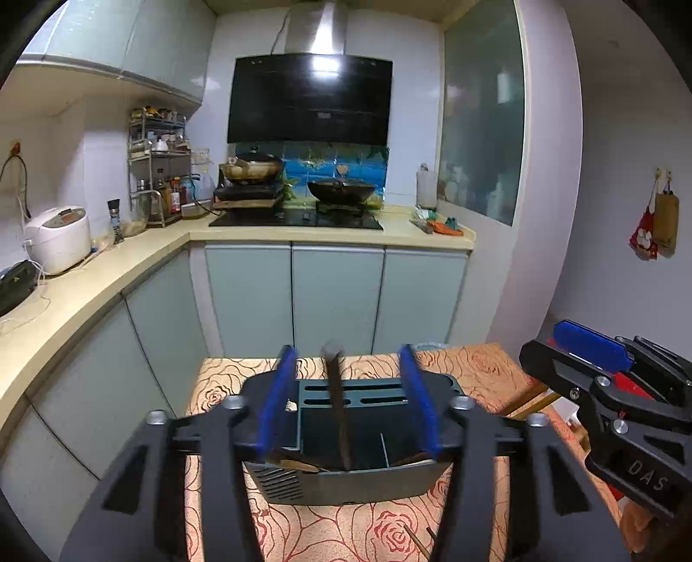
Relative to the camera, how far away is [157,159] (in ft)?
3.137

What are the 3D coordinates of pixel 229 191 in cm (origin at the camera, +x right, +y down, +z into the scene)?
(-50.4, -41.4, 103.3)

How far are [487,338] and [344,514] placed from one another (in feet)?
2.955

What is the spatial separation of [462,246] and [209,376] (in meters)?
1.032

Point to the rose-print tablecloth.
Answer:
[329,532]

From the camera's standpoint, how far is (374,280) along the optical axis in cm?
109.4

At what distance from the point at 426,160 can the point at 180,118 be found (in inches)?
57.51

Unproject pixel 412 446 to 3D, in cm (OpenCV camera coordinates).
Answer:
(7.6, 18.0, 25.5)

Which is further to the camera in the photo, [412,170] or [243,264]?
[412,170]

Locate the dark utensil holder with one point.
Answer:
(346,437)

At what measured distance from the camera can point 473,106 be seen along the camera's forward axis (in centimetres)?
93.2

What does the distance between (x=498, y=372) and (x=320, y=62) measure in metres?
1.517

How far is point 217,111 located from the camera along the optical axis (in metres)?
1.171

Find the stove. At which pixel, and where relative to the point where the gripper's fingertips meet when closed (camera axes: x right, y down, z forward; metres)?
(299,218), offset (-0.204, -0.335, 1.013)

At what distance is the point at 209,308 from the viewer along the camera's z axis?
109.8cm

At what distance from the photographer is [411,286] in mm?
1122

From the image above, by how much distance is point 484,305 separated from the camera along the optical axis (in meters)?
0.967

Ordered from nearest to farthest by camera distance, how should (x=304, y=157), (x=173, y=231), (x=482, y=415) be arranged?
(x=482, y=415)
(x=173, y=231)
(x=304, y=157)

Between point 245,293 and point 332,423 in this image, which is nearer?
point 332,423

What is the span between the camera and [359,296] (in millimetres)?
1122
